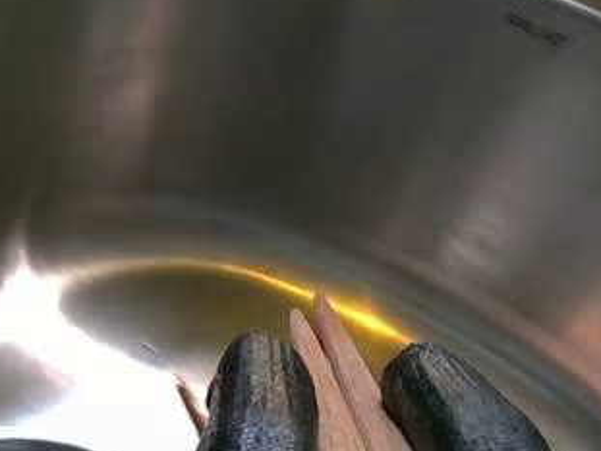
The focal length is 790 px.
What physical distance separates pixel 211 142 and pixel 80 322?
0.121 m

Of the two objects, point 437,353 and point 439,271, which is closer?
point 437,353

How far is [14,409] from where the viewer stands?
36.7cm

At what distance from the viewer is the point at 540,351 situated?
1.406 ft

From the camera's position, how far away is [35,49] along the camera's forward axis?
1.178 ft

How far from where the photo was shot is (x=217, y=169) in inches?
17.61

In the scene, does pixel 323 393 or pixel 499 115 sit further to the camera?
pixel 499 115

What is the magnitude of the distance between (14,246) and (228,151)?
0.415ft

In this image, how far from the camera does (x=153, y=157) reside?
0.433 metres

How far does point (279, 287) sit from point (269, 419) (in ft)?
1.277

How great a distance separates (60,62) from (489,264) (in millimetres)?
245

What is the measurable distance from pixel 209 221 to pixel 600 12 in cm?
22.9

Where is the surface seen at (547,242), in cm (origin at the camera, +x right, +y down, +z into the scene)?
(12.8, 1.0, 41.3)

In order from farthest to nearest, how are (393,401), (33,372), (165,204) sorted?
(165,204) > (33,372) > (393,401)

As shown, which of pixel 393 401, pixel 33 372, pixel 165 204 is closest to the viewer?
pixel 393 401

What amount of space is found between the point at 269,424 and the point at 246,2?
0.353m

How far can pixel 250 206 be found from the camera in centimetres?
46.1

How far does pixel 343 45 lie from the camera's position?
16.21 inches

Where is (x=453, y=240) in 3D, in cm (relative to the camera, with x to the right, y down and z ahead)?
(8.5, 0.9, 44.1)

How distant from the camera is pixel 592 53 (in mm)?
372

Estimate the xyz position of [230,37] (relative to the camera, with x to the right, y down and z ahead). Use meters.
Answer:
(-0.036, -0.094, 0.408)

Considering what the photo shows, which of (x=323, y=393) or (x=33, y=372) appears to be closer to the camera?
(x=323, y=393)

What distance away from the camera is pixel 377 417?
0.272 feet
